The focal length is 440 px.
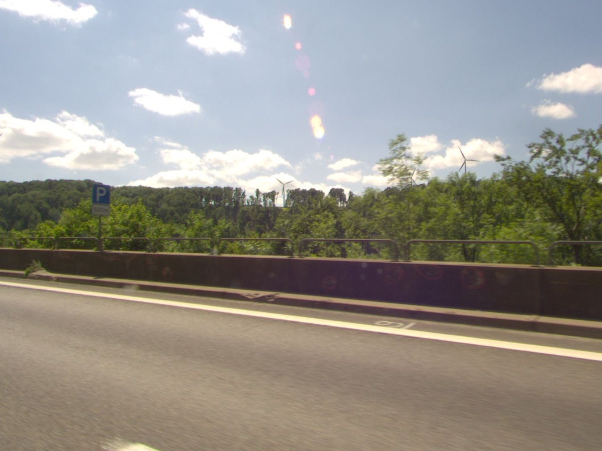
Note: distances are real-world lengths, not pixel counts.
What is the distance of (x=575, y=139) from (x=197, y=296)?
14.2m

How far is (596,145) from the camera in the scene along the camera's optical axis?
1577 centimetres

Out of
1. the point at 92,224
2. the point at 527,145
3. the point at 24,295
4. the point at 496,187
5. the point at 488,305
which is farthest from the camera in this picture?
the point at 92,224

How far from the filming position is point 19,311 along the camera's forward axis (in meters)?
8.75

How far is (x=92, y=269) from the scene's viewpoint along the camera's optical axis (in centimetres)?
1397

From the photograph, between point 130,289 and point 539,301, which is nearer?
point 539,301

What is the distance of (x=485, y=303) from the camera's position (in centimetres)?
690

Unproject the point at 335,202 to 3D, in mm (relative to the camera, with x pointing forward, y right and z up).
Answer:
(23535, 1916, 1196)

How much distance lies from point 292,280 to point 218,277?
7.25 feet

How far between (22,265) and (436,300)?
15.1 metres

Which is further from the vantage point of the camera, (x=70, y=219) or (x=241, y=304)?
(x=70, y=219)

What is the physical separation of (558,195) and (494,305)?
11391mm

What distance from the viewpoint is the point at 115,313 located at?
27.6 feet

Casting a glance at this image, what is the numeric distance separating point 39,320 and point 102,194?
728 cm

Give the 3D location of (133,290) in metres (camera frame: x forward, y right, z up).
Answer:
(11.21, -4.04, -1.54)

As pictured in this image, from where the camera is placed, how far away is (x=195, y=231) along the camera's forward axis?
24977mm

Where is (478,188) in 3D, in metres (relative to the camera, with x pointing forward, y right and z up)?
(20.76, 8.79, 1.78)

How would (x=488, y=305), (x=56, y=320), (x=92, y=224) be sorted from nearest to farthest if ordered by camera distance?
(x=488, y=305) < (x=56, y=320) < (x=92, y=224)

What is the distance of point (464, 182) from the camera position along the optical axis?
21235 millimetres

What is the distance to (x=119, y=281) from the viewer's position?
12085 millimetres

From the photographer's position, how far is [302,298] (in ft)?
27.9

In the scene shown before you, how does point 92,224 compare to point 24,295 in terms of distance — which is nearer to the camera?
point 24,295

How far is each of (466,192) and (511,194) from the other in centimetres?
205
